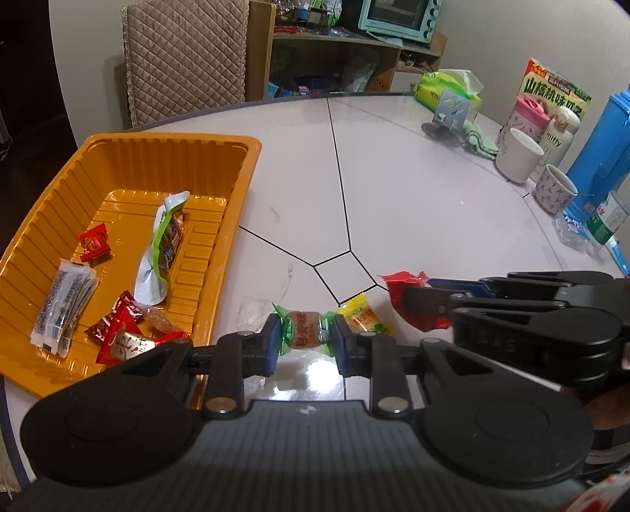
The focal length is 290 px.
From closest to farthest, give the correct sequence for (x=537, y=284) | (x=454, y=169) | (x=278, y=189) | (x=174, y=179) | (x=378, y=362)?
(x=378, y=362) < (x=537, y=284) < (x=174, y=179) < (x=278, y=189) < (x=454, y=169)

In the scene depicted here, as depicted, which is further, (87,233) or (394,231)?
(394,231)

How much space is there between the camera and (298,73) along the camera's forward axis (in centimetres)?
123.5

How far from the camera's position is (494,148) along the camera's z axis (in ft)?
1.621

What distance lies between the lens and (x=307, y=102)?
1.682 ft

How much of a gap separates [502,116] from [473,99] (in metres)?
0.692

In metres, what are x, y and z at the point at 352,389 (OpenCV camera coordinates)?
(0.036, 0.110, 0.210)

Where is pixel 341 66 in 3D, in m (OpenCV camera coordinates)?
(0.168, -0.910, 1.255)

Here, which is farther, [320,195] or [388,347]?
[320,195]

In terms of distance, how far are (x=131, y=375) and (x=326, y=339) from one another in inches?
3.78

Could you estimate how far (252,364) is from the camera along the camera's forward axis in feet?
0.321

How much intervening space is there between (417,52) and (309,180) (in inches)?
50.29

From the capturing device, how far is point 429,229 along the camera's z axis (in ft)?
1.108

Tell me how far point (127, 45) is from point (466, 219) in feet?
3.395

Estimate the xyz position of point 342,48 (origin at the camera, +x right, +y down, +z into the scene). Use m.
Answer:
(0.172, -0.994, 1.202)

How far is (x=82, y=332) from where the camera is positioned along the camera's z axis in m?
0.192

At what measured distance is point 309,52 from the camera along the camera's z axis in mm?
1192

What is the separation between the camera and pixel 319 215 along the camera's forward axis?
1.054ft

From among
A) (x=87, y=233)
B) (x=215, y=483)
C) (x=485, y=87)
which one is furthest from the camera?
(x=485, y=87)

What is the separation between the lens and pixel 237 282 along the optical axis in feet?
0.837

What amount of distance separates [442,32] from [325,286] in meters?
1.456

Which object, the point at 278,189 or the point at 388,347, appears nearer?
the point at 388,347

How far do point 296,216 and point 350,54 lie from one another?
1.262 metres
